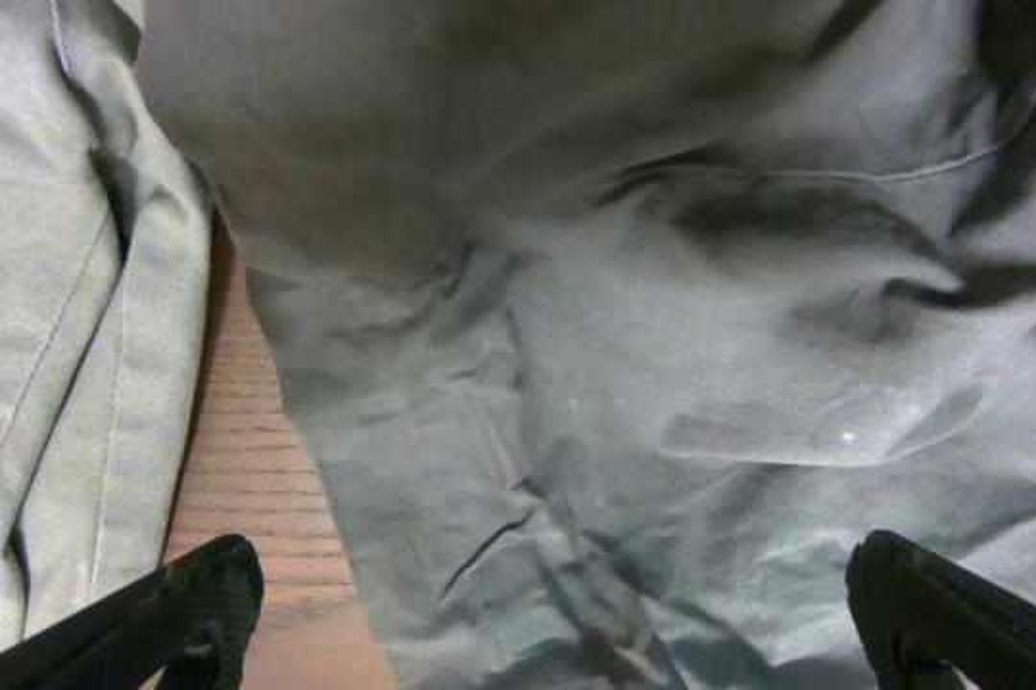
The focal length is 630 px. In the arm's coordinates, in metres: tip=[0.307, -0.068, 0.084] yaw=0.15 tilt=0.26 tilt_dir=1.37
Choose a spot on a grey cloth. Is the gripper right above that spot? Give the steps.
Grey cloth: pixel (708, 284)
Spot straight below the gripper: (526, 390)
Gap right in the image ≈ 0.053 m
Gap up in the image ≈ 0.032 m
Image right, in the arm's axes = (cos(yaw), sin(yaw)) = (cos(0.15), sin(0.15)) = (0.989, 0.149)
Image up, in the arm's axes = (-sin(yaw), cos(yaw)) = (-0.149, 0.989)
Move = gap right × image right + gap up × image up = 0.053 × (0.989, 0.149) + 0.032 × (-0.149, 0.989) = (0.048, 0.040) m
Target = tip + move = (0.307, -0.068) + (0.048, 0.040) = (0.355, -0.028) m
Distance to move = √(0.048² + 0.040²) = 0.062 m
Lined up (within 0.02 m)? 0.062 ≥ 0.02, so no
